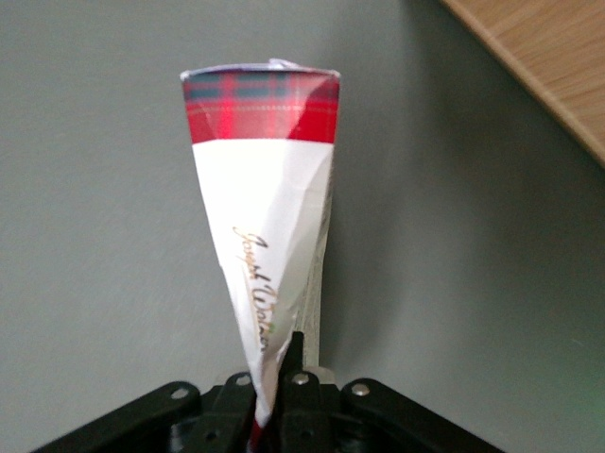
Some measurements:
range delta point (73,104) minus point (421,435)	15.1 cm.
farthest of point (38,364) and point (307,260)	Point (38,364).
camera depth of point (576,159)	26.8 cm.
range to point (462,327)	28.2 cm.
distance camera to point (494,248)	27.4 cm.
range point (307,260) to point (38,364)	27.3 cm.
